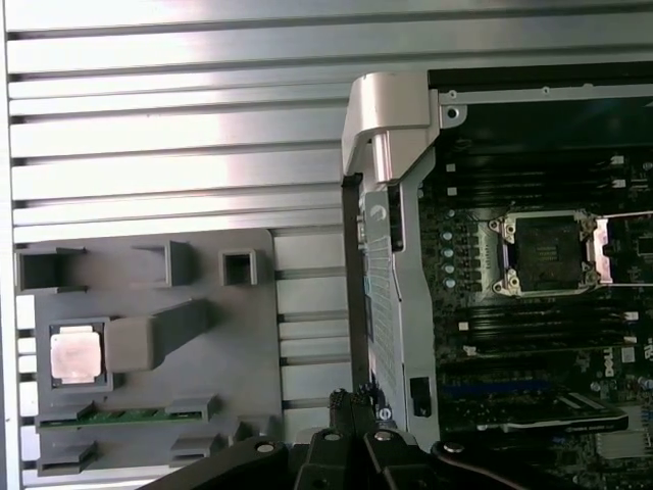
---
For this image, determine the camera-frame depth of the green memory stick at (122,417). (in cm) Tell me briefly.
Approximately 34.8 cm.
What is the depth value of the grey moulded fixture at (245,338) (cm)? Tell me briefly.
Maybe 36.7 cm.
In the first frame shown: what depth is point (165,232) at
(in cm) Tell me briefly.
About 37.4 cm from the camera.
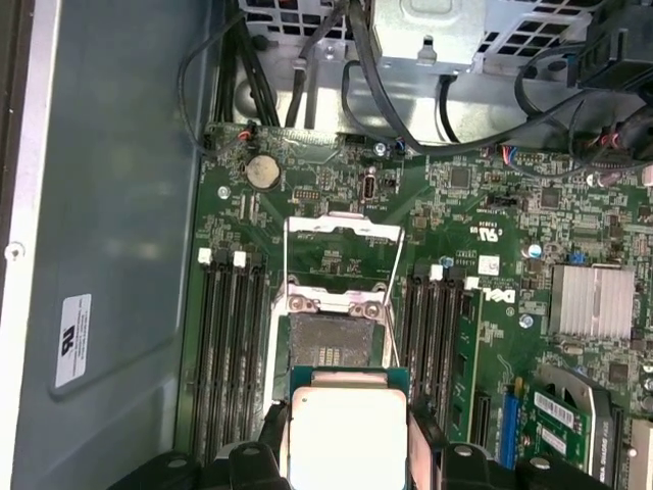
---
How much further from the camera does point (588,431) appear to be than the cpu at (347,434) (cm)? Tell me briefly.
3.4 cm more distance.
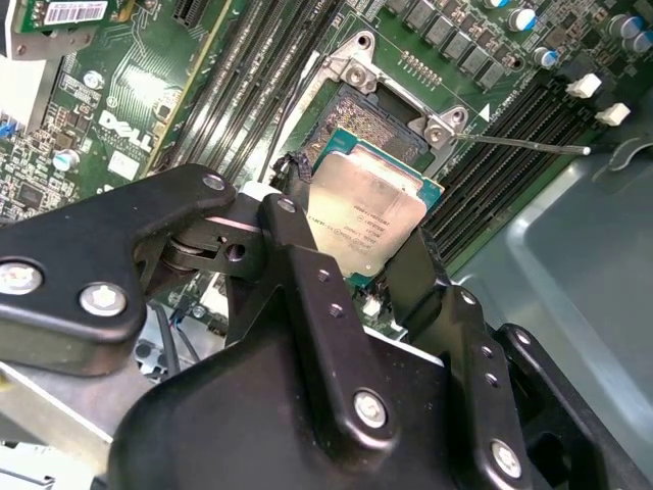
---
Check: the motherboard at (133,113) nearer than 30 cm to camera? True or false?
true
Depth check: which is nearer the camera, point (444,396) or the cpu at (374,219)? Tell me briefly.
It looks like point (444,396) is nearer.
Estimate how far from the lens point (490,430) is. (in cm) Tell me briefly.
It's about 7.3 cm away.
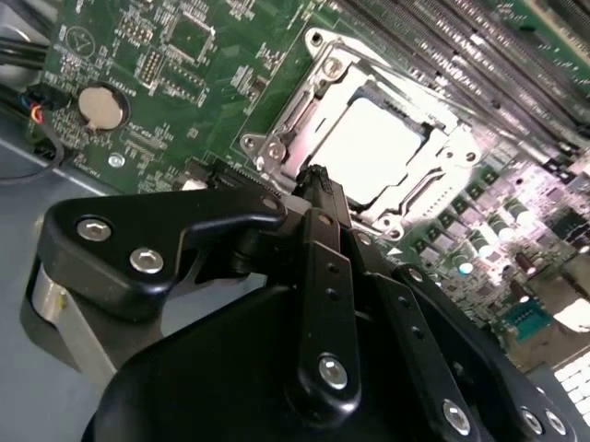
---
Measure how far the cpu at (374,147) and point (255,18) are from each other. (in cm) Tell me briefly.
Around 7.7 cm, point to point.
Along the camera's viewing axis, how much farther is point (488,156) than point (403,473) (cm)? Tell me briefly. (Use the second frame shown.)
Roughly 10.7 cm farther from the camera.
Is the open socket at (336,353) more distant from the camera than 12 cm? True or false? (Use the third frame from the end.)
true
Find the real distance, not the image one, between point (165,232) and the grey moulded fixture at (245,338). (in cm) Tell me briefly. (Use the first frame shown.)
~12.3 cm
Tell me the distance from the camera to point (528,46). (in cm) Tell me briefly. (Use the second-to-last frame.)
It's about 17.6 cm away.
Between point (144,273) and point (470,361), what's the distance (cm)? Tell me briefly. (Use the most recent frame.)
About 8.4 cm apart.
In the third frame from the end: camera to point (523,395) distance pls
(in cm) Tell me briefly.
Somewhere near 23.5 cm.
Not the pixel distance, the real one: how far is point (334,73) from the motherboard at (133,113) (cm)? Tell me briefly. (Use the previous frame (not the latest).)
About 9.9 cm, straight-line.
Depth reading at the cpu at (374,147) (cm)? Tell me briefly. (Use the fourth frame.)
17.3 cm, roughly.
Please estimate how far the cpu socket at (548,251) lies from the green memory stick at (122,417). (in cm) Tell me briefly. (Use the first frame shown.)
Roughly 40.2 cm in a straight line.
